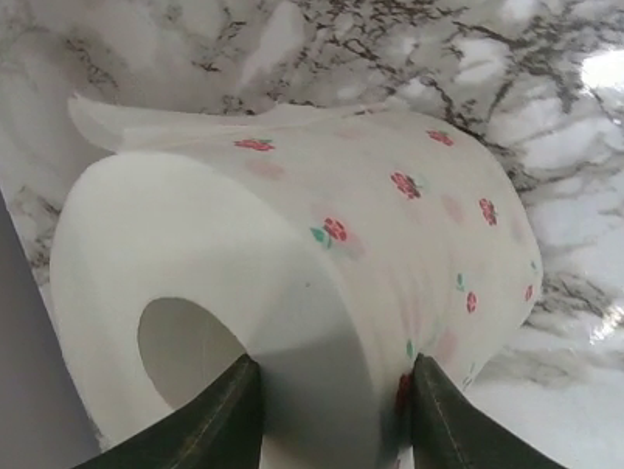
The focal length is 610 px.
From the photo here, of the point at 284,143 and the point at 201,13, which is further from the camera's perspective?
the point at 201,13

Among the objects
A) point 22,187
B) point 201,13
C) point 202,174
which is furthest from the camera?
point 22,187

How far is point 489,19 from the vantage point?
0.669 feet

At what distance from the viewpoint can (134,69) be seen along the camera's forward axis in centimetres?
31.0

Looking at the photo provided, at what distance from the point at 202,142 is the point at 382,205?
4.3 centimetres

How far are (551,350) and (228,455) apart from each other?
15.8cm

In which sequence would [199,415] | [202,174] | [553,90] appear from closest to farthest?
[199,415]
[202,174]
[553,90]

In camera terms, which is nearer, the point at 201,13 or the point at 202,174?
the point at 202,174

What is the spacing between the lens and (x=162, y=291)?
5.74 inches

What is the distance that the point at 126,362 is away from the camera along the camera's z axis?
16.2 centimetres

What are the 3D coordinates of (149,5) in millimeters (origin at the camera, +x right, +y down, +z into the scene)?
(-73, -103, 293)

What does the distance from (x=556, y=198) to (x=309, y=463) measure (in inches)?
5.03

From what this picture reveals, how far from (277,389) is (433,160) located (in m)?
0.085

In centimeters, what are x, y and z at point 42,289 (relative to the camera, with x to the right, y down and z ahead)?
(-17.9, 3.8, 41.9)

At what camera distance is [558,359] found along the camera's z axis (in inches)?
8.55

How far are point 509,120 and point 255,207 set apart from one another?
0.120 meters

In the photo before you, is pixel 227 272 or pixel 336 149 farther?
pixel 336 149

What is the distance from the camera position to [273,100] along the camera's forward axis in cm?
26.5

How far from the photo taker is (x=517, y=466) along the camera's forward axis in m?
0.076

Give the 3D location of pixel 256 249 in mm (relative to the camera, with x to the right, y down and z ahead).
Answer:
(-11, 3, 125)

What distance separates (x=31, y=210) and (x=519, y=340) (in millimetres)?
313

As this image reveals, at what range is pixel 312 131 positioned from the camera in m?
0.167

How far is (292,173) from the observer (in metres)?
0.135
